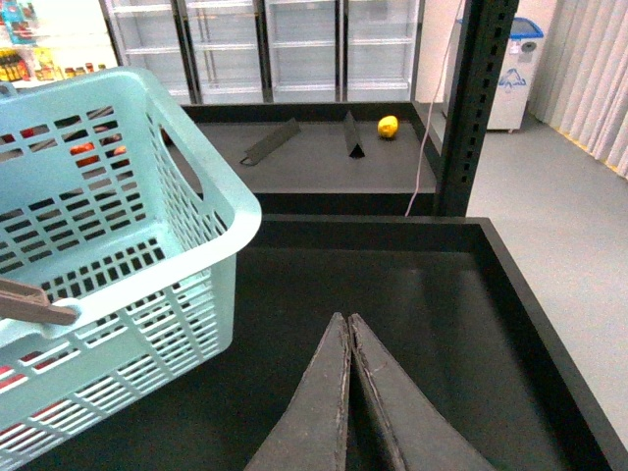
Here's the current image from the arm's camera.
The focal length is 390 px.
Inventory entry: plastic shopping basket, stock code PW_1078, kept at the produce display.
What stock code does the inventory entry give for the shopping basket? The stock code for the shopping basket is PW_1078.
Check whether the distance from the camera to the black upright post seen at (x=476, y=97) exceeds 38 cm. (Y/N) Y.
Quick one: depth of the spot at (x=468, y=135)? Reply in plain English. I'd estimate 69.0 cm.
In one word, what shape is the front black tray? Rectangular
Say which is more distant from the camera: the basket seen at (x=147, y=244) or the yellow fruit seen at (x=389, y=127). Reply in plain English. The yellow fruit is further.
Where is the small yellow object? The small yellow object is in the black tray at the back.
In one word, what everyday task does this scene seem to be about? Shopping
